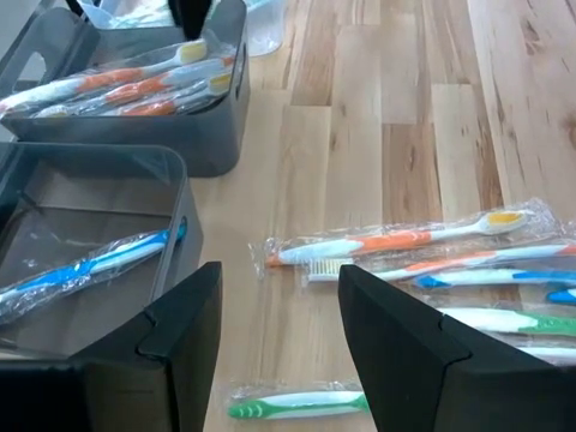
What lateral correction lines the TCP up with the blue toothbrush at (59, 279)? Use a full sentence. With respect to the gripper tips, the lateral displacement of the blue toothbrush at (59, 279) is 15.3cm left.
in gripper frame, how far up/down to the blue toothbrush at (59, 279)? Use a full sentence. For the arm to point straight at the blue toothbrush at (59, 279), its up/down shift in gripper coordinates is 8.3cm down.
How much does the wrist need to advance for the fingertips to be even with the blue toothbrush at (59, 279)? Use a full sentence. Projected onto the approach axis, the distance from the fingertips to the blue toothbrush at (59, 279) comes to 15.6cm.
